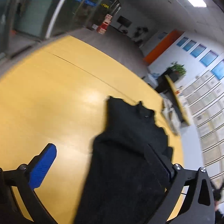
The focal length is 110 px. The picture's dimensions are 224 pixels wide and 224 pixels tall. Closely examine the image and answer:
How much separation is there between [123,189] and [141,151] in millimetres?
201

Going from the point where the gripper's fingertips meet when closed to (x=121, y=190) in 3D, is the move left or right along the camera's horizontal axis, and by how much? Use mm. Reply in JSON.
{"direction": "right", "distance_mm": 63}

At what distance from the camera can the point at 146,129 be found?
596 mm

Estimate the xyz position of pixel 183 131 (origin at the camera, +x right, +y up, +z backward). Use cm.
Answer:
(138.1, -36.9, -169.3)

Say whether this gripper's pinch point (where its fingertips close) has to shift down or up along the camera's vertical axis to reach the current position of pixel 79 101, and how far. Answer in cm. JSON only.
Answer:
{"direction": "up", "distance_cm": 8.3}

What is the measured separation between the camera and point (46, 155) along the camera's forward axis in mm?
81

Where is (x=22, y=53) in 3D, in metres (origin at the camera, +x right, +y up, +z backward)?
(-1.414, 0.971, -1.070)

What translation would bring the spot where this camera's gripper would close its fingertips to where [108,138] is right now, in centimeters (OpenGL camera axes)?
(-0.1, -7.3, -29.8)

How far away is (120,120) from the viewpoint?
0.492 m

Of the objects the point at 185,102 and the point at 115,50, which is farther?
the point at 115,50

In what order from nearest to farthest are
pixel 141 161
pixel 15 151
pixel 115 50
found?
pixel 15 151 < pixel 141 161 < pixel 115 50

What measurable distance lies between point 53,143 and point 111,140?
232mm

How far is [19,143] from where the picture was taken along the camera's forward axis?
0.733 ft

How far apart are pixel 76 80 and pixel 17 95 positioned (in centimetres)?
29.1

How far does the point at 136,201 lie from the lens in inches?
13.73

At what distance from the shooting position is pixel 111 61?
82.4cm

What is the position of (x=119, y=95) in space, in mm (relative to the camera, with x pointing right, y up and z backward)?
(44, 96, -634)

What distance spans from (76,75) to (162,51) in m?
5.081

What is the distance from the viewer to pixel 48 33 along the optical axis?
4.632 feet

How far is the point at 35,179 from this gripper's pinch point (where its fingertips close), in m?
0.089

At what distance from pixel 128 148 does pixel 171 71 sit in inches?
111.16

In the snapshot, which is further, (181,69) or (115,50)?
(115,50)

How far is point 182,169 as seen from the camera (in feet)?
0.218

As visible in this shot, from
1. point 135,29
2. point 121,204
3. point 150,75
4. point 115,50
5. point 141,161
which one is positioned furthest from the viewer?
point 135,29

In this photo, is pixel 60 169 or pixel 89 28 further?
pixel 89 28

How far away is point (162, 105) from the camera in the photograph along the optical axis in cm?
102.5

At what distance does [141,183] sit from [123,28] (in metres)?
7.695
